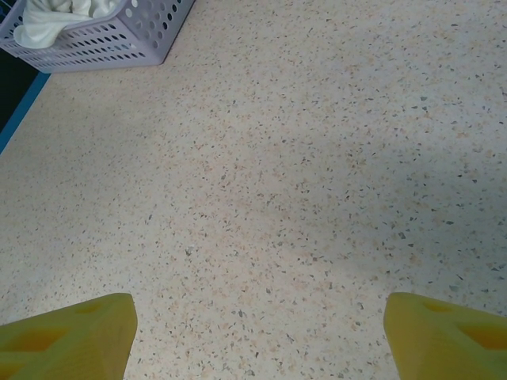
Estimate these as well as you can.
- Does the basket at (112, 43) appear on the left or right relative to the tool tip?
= left
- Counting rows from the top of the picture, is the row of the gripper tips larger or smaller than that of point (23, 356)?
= smaller
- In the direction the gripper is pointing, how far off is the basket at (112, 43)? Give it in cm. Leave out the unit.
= 35.7
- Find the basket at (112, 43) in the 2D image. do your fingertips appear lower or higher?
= lower
